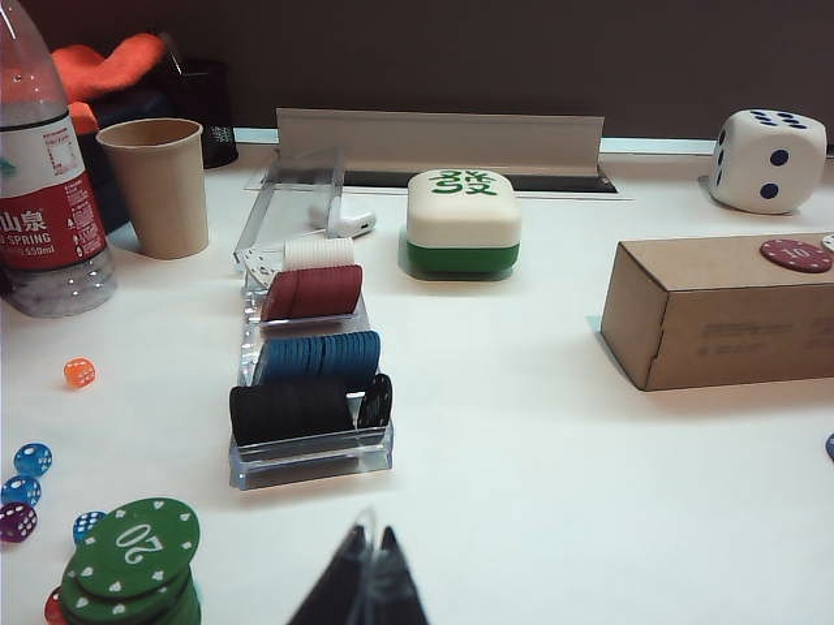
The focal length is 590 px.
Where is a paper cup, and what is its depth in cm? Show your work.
Position in the image: (157, 181)
Edge pixels: (148, 118), (155, 258)
Size in the image = sqrt((155 - 148)**2 + (258 - 118)**2) = 140 px
Real size ~ 10.8 cm
Depth = focal length * real size / size in the image = 590 * 10.8 / 140 = 45.5 cm
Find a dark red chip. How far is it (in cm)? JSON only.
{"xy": [795, 254], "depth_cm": 34.6}
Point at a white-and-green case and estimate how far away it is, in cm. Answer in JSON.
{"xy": [463, 222], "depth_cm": 42.4}
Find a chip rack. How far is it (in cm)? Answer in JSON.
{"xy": [312, 378], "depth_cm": 29.5}
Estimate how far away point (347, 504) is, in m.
0.28
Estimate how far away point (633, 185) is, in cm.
63.7
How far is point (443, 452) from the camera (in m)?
0.30
